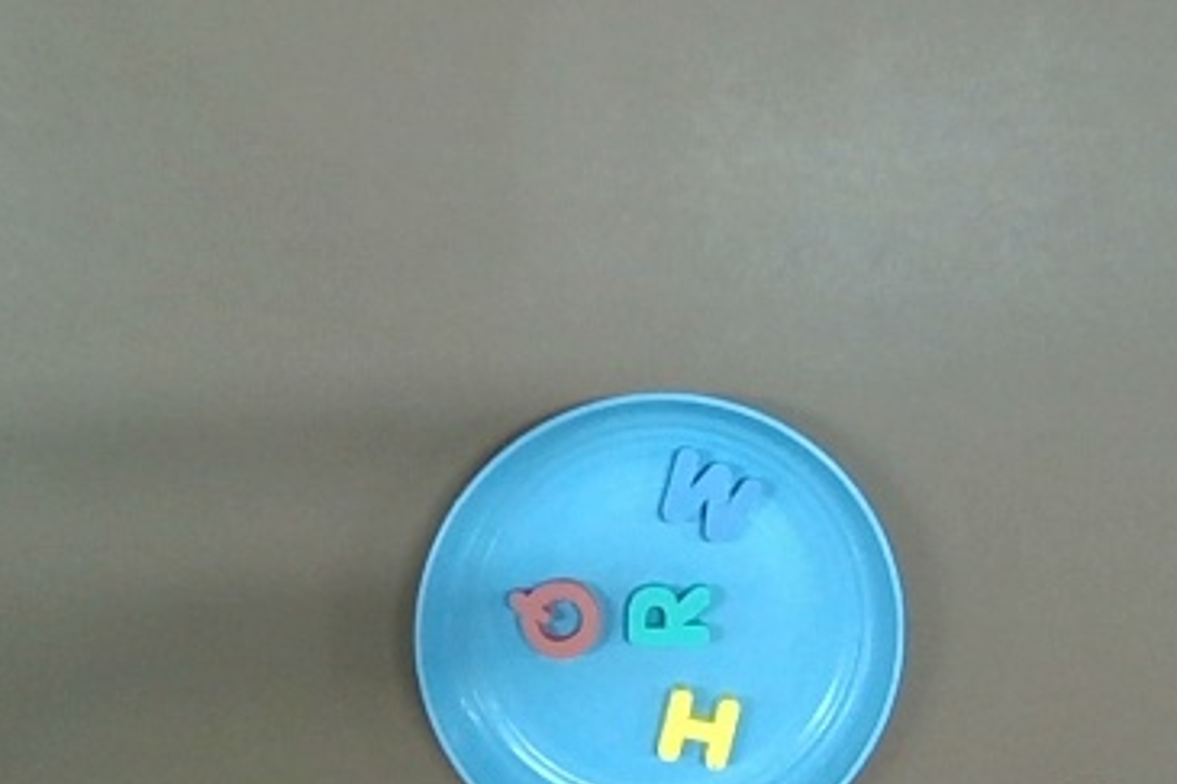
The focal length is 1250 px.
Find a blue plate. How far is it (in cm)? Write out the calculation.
Location: (656, 598)
Edge pixels: (417, 633), (904, 633)
Apparent size = 904 - 417 = 487 px
Real size ≈ 19.7 cm
Depth = focal length · real size / apparent size = 1250 · 19.7 / 487 = 50.6 cm
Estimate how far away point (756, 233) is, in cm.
52.0
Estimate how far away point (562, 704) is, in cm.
51.7
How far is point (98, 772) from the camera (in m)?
0.51
